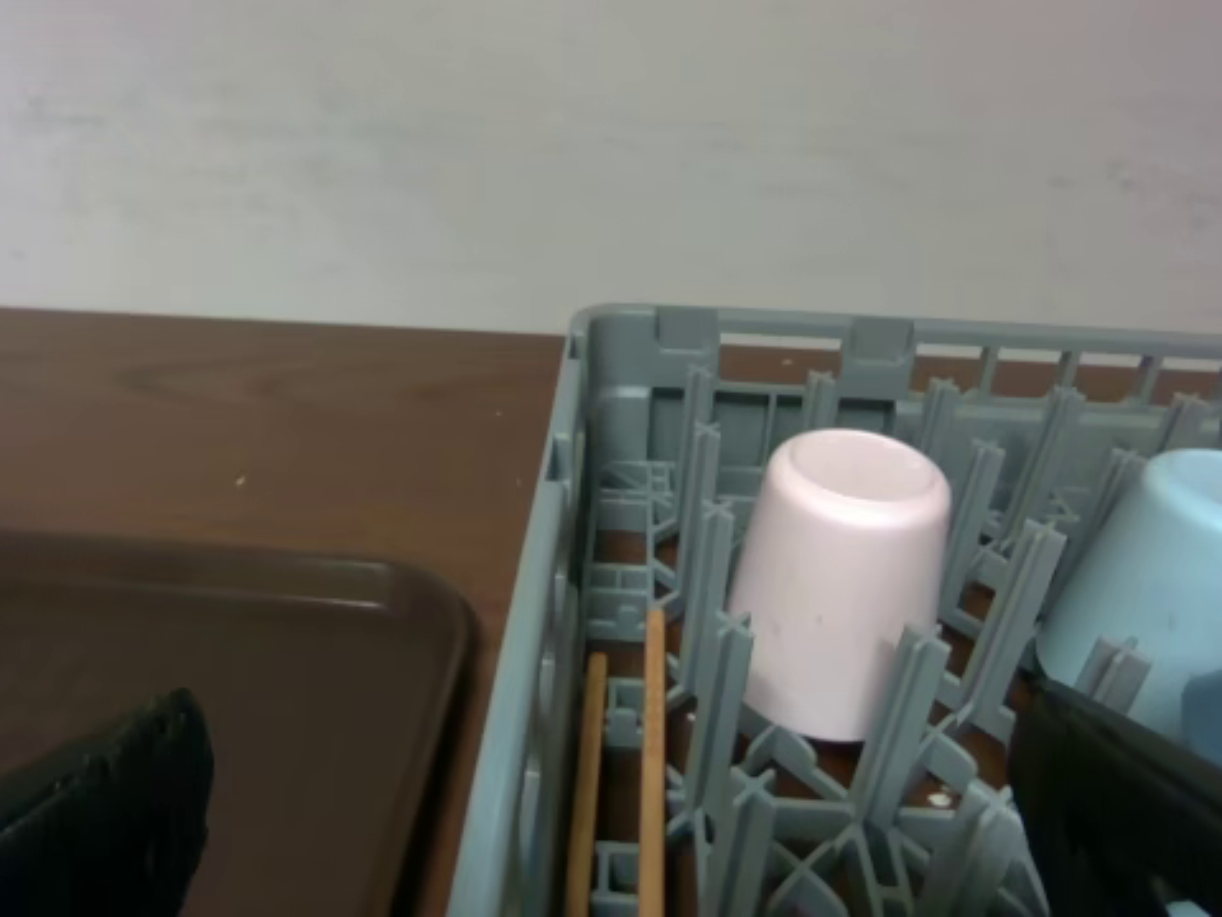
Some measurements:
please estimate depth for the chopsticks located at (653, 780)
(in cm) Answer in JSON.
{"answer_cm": 26.3}
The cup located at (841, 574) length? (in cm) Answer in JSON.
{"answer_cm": 9.9}
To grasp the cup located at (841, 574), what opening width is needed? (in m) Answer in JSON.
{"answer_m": 0.062}
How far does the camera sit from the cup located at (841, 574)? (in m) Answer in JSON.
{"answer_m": 0.243}
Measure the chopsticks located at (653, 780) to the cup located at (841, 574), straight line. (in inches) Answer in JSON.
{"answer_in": 3.5}
